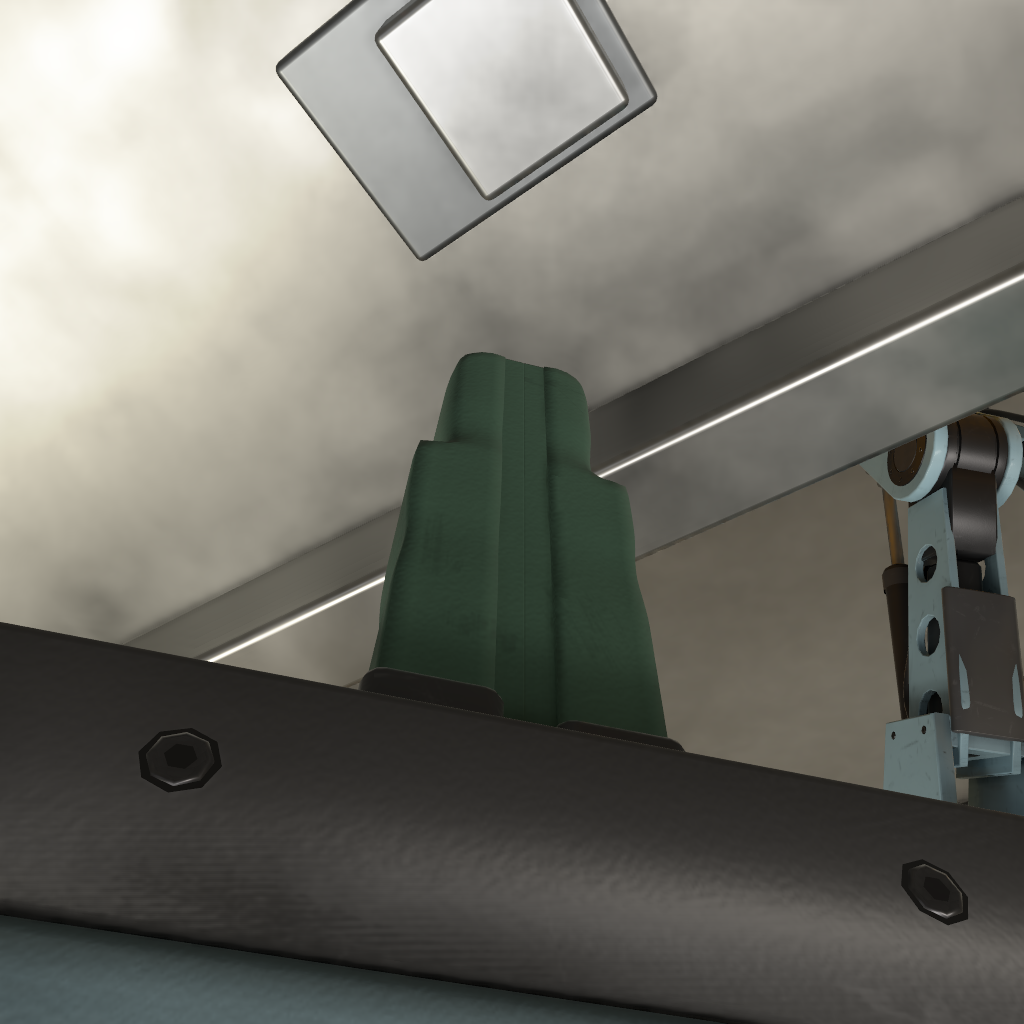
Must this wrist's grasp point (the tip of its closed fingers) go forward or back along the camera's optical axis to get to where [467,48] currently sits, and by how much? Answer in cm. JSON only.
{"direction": "forward", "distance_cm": 13.2}

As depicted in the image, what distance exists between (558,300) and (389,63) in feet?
0.392

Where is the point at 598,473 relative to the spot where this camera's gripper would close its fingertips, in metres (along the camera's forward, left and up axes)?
(0.217, -0.034, 0.000)

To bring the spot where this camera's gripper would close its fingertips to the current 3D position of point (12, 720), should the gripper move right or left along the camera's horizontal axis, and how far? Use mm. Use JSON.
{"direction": "left", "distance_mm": 29}

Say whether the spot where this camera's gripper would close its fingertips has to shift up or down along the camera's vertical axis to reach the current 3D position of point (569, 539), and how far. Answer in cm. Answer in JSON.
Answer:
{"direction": "down", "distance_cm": 1.8}

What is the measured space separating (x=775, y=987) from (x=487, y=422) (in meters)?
0.084

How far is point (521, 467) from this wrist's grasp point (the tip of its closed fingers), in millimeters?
32

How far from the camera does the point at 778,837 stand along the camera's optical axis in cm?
6.5

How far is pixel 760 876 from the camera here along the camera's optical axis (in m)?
0.062

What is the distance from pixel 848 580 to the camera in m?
1.560

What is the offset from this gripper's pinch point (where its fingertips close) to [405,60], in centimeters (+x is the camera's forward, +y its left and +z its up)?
(13.4, 3.1, 11.9)

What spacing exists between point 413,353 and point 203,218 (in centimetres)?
9.5

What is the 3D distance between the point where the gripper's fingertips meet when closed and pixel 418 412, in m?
0.263

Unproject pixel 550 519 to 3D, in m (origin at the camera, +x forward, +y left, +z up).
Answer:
(0.112, -0.005, -0.001)

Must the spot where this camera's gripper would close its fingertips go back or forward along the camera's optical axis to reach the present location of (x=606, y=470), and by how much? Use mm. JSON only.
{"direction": "forward", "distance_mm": 216}

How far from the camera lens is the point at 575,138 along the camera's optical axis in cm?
29.8

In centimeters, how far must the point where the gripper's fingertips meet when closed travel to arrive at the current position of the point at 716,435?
22.0

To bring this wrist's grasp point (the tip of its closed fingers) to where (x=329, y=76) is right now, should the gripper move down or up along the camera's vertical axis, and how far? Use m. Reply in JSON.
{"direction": "up", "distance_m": 0.126}

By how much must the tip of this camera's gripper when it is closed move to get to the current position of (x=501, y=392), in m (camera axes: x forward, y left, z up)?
(-0.017, 0.001, 0.002)

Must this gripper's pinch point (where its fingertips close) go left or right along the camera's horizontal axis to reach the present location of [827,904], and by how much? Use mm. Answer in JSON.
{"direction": "right", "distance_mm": 21}
